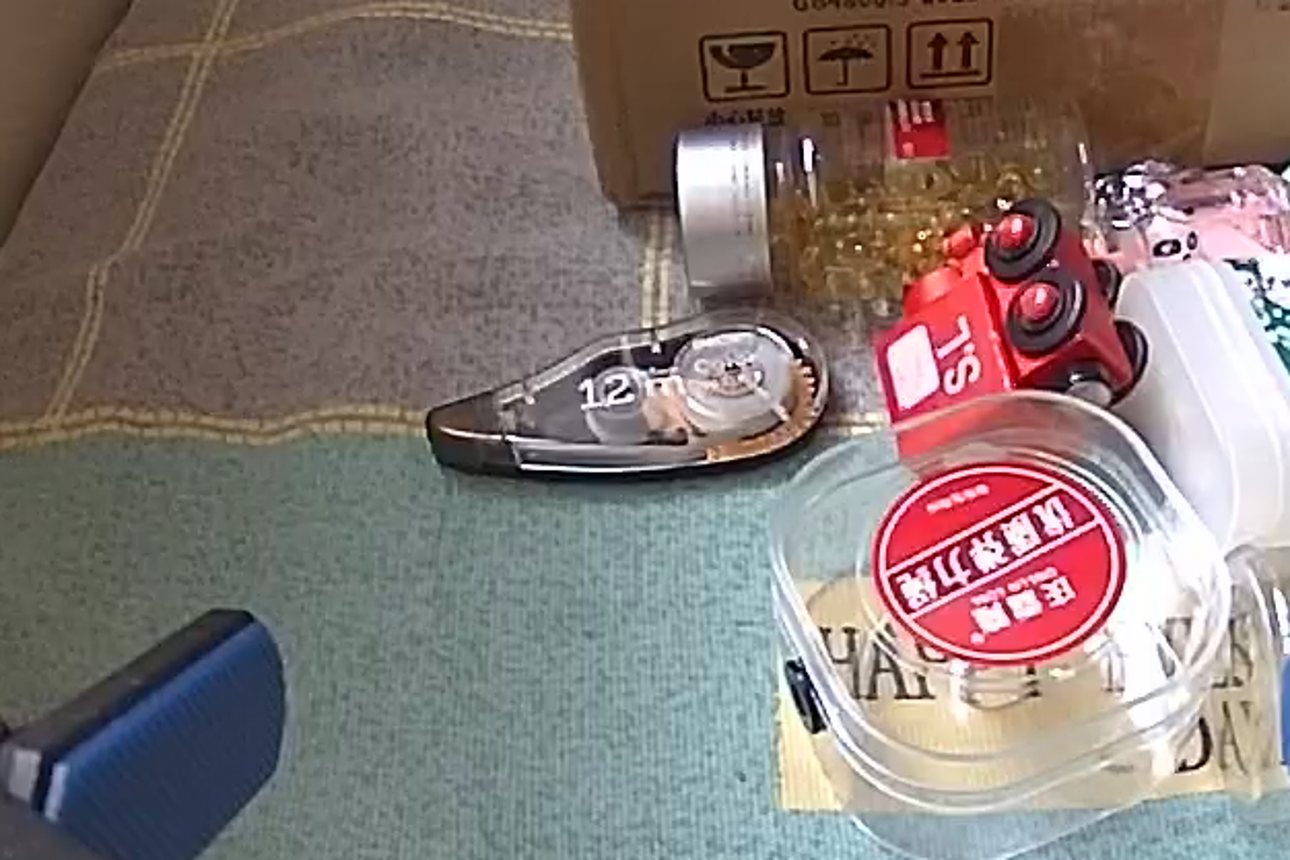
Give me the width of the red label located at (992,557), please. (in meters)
~0.044m
